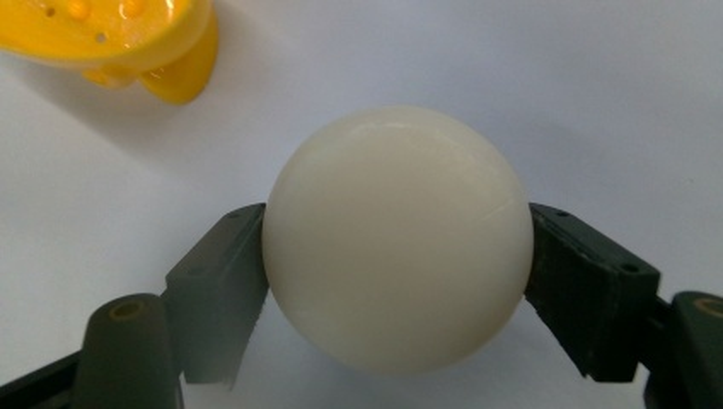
Operator: the white ball seen at (x=398, y=220) how wide
Robot: 0.058 m.
Operator: What's the distance between the yellow bowl seen at (x=123, y=40) and the white ball seen at (x=398, y=220)?
Robot: 0.095 m.
Operator: Which of the yellow bowl seen at (x=123, y=40) and the white ball seen at (x=398, y=220) is at the front, depth-wise?
Robot: The white ball.
